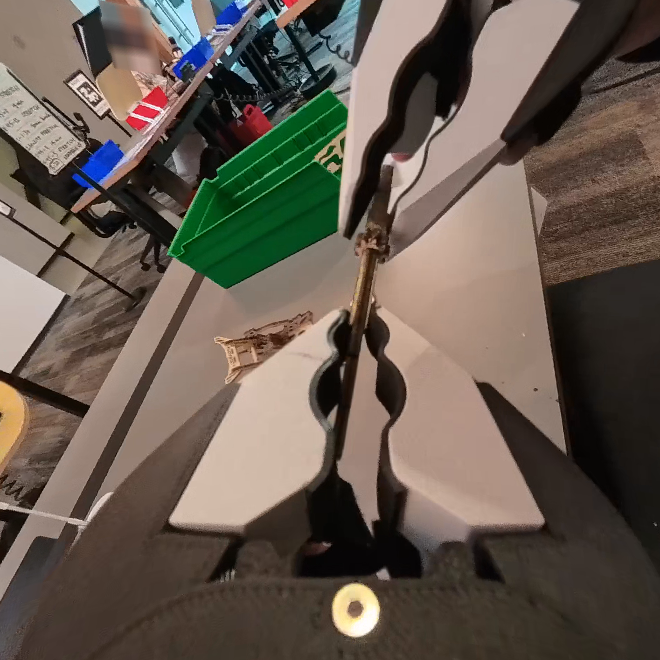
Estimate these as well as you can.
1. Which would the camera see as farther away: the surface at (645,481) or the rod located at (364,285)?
The surface at (645,481)
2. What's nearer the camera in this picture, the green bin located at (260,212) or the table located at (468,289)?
The table
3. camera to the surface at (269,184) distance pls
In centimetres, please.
Approx. 70.2 cm
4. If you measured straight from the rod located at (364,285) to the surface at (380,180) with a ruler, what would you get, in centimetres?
Approx. 5.2 cm
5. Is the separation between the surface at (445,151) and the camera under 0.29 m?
Yes
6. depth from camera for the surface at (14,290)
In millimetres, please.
Approx. 4190 mm
